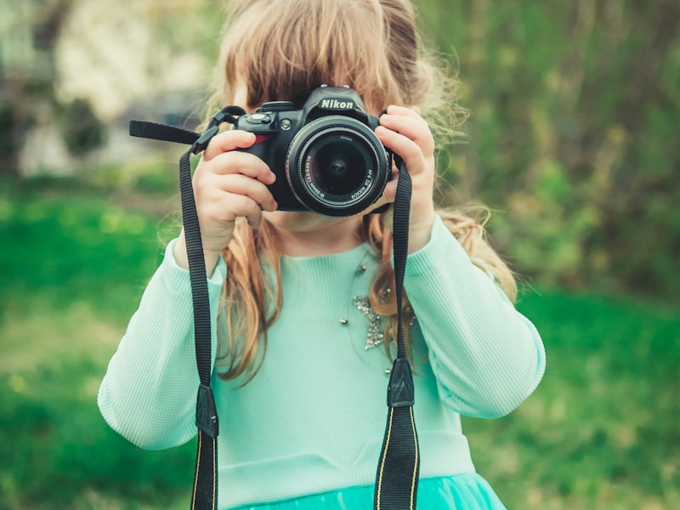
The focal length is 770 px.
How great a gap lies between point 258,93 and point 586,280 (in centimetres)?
327

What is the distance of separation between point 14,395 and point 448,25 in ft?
8.87

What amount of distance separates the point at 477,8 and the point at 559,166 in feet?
3.01

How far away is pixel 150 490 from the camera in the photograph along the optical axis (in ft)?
7.46

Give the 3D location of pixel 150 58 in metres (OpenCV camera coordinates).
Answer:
(-2.14, -2.22, 8.67)

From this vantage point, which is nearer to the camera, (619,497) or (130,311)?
(619,497)

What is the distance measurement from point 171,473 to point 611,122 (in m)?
2.91

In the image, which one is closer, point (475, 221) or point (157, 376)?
point (157, 376)

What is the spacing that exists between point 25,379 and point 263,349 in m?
1.97

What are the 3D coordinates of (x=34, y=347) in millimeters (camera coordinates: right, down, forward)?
(-1335, 403, 3352)

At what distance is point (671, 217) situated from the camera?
384 centimetres

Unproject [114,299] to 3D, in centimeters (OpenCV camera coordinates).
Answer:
(-118, 23, 402)

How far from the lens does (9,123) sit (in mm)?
7598

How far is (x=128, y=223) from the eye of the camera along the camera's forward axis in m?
5.72

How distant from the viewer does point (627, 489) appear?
2410 millimetres

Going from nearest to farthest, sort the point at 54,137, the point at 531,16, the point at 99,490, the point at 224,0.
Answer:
1. the point at 99,490
2. the point at 224,0
3. the point at 531,16
4. the point at 54,137

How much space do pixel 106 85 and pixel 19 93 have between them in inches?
91.0

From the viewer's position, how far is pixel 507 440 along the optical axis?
2684 millimetres

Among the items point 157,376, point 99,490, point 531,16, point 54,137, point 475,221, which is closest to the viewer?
point 157,376

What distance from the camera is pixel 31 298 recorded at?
13.2 ft

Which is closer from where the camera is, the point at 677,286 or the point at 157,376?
the point at 157,376

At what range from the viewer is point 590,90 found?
4016 mm

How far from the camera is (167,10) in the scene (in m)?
8.42
